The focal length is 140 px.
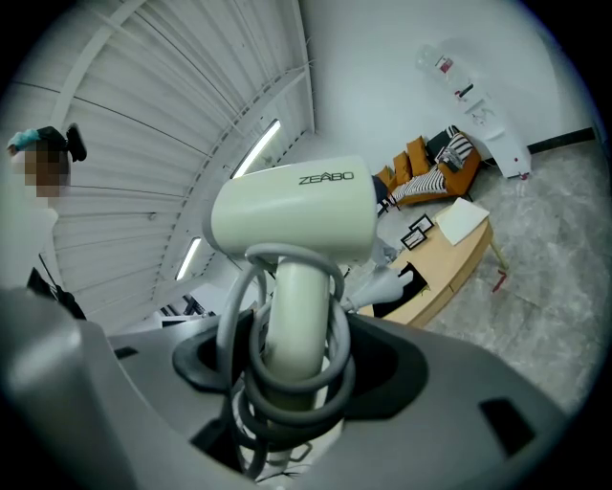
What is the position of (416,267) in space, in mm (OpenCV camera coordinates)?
(681, 136, 690)

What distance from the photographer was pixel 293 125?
261.5 cm

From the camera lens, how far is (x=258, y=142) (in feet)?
5.822

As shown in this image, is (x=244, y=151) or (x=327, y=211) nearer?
(x=327, y=211)

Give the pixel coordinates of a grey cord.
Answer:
(230, 324)

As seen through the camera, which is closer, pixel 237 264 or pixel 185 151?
pixel 185 151

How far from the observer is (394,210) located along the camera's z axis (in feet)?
8.708

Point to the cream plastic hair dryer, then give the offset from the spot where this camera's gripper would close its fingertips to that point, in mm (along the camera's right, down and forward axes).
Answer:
(292, 214), offset (3, -70, -24)

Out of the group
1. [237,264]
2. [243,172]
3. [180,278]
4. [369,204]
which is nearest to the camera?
[369,204]

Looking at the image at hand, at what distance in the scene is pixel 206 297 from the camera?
14.020ft

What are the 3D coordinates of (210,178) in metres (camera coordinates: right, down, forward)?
(-1.261, -0.942, 1.780)

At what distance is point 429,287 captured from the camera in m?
0.526

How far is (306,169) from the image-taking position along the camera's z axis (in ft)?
0.289

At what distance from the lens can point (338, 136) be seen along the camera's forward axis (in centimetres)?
271.5

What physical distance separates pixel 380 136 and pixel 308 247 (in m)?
2.894

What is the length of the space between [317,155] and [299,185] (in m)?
3.872

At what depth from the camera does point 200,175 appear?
174.8 cm

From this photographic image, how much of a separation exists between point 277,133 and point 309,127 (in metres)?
1.064

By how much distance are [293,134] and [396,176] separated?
7.976 ft
